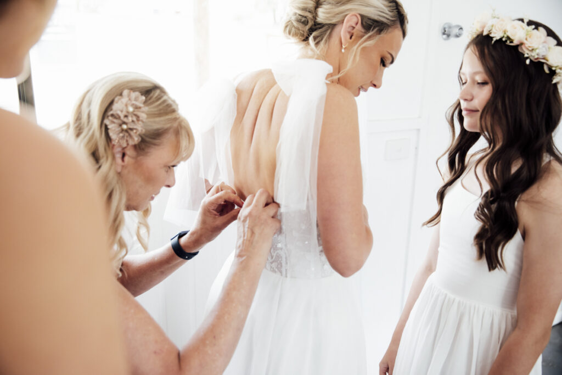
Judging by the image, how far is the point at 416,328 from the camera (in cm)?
127

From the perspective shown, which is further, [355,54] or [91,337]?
[355,54]

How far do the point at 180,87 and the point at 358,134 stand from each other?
929mm

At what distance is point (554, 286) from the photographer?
967mm

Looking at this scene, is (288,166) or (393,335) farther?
(393,335)

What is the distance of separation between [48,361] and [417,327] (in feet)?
3.94

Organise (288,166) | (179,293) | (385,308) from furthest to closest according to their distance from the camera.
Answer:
(385,308) > (179,293) > (288,166)

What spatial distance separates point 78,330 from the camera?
0.28 metres

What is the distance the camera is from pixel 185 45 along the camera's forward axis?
1533 mm

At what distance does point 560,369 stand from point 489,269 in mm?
1767

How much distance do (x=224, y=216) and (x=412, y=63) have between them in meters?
1.36

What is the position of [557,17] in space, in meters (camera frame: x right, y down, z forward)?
(1.77, -1.08, 2.53)

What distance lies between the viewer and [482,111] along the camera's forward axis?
1123 mm

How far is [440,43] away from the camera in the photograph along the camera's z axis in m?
2.00

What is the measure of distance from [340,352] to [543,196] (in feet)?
2.14

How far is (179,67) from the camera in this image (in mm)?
1547

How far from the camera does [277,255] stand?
110 centimetres

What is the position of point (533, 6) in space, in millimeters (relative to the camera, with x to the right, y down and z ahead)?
(1507, -1079, 2367)

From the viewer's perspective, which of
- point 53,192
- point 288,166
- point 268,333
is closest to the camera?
point 53,192

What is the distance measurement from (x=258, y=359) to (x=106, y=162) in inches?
26.4

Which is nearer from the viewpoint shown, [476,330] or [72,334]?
[72,334]

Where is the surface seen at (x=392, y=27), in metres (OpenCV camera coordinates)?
(0.29, -0.41, 1.01)

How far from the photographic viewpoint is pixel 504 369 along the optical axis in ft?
3.32
